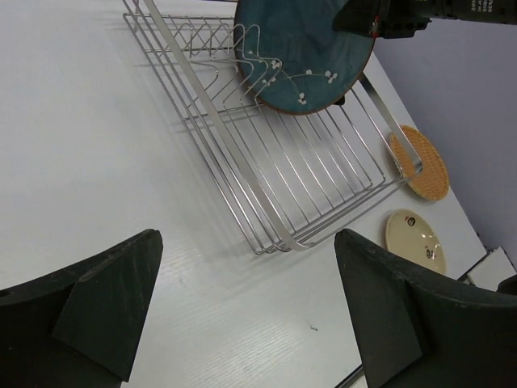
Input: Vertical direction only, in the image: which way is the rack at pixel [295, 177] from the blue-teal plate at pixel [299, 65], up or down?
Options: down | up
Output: down
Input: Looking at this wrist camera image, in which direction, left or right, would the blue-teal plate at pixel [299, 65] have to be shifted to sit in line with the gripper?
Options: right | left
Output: left
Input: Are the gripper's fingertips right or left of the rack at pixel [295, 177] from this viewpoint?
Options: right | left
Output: left
